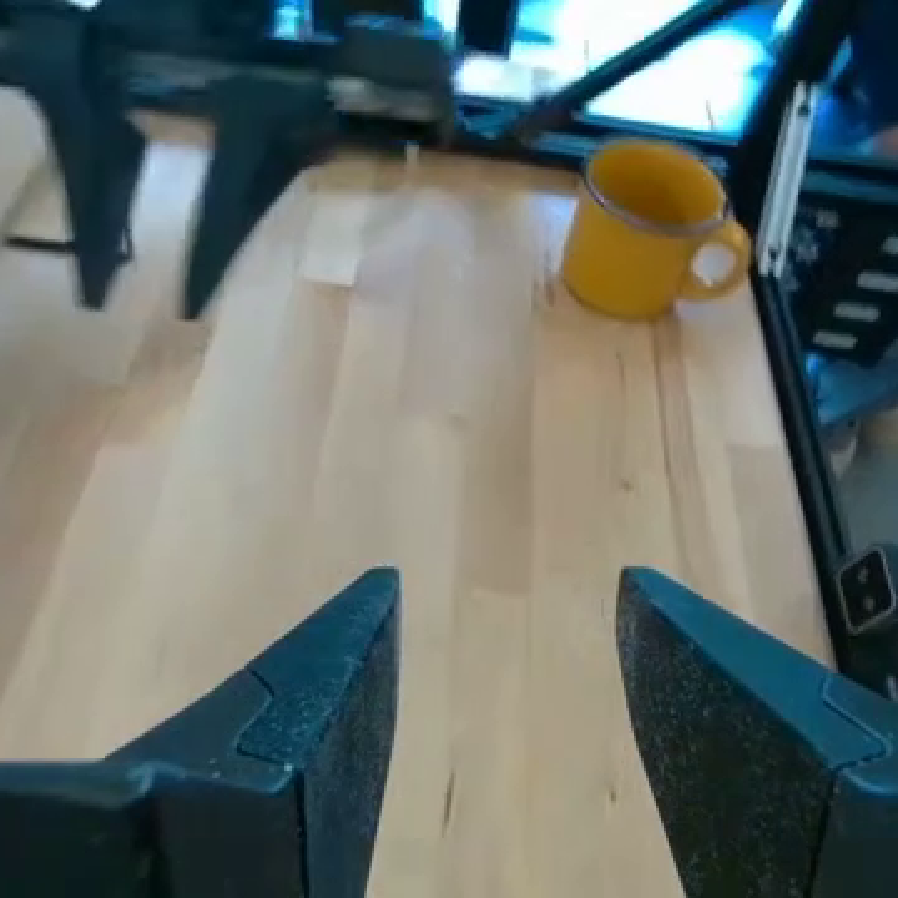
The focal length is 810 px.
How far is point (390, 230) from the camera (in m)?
0.680
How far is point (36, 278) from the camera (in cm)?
60.4
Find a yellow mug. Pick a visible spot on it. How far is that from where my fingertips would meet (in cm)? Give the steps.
Where the fingertips would meet: pixel (506, 598), depth ≈ 11.0 cm
Yellow mug: pixel (659, 245), depth ≈ 58.6 cm
Ahead = object depth − fingertip depth = 58.6 − 11.0 = 47.6 cm
Right of the fingertips ≈ 15.6 cm
Down from the fingertips ≈ -17.3 cm
Total distance = √(ahead² + right² + down²) = √(47.6² + 15.6² + (-17.3)²) = 53.0 cm
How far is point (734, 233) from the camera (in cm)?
60.0
